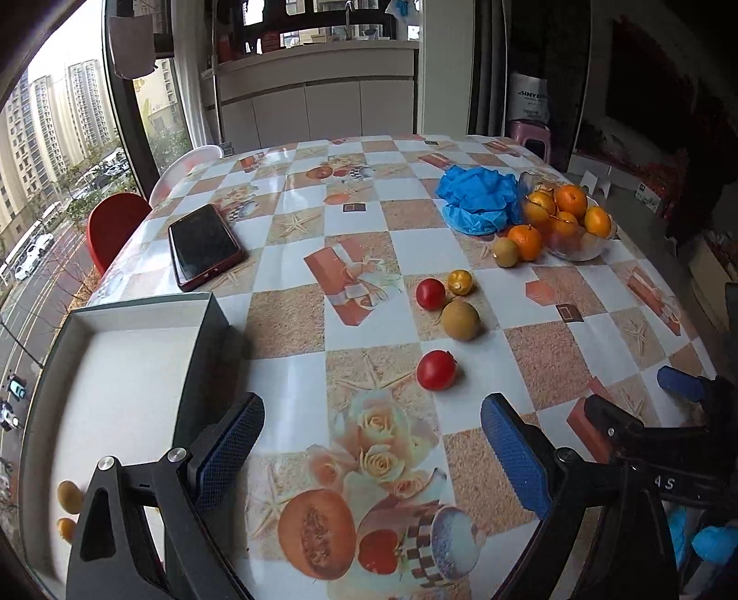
camera to the small yellow fruit @ (x=460, y=282) distance pls
(Use 'None' if it's out of view.)
The camera is 0.207 metres from the small yellow fruit @ (x=460, y=282).
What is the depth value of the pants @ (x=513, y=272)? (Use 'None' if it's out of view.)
None
Can the camera see the tray right now? True or false?
true
